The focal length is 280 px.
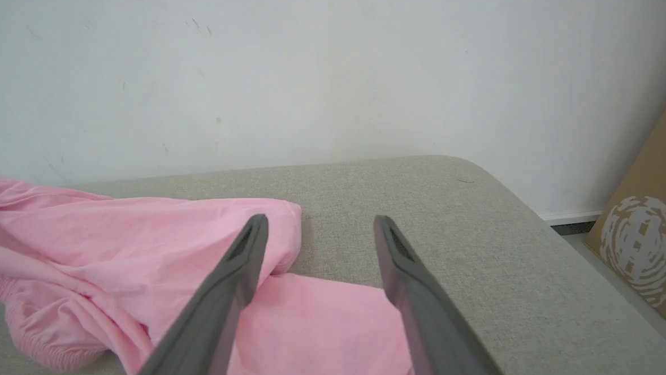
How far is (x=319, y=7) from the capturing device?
43.7 cm

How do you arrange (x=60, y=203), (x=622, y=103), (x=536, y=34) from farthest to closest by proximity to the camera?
(x=622, y=103), (x=536, y=34), (x=60, y=203)

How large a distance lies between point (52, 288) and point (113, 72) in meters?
0.436

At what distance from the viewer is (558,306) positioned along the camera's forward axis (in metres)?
0.229

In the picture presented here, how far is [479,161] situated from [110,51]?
74.8cm

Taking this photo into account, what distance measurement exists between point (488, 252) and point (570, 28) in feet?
1.618

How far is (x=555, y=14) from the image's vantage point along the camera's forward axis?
47.8 cm

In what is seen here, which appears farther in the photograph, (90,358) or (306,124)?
(306,124)

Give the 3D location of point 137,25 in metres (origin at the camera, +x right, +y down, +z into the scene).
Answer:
(-0.315, -0.261, 0.425)

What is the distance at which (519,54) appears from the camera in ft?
1.678

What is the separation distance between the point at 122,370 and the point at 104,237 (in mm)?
97

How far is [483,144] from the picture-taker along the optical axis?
0.612 meters

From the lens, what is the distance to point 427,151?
60.7cm

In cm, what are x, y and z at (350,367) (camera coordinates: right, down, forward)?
(1.1, 11.7, 18.1)

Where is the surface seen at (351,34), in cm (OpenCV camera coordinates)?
(3.0, -25.6, 46.5)

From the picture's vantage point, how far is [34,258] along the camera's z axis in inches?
7.50

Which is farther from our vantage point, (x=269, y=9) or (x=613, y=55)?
(x=613, y=55)

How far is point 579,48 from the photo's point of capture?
515mm

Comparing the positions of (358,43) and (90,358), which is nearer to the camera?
(90,358)

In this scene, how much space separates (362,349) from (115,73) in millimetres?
576

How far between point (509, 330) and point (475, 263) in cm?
6.5

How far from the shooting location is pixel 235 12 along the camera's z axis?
1.407 feet

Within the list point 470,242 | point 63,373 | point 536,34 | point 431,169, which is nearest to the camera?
point 63,373
